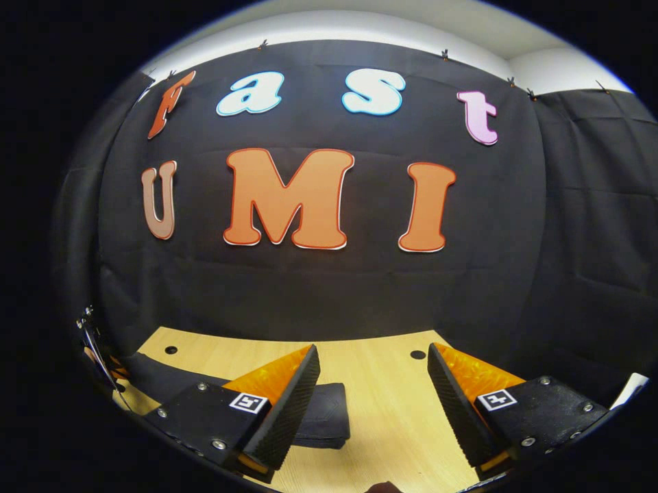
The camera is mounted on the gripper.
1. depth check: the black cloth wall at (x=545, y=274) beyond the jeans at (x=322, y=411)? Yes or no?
yes
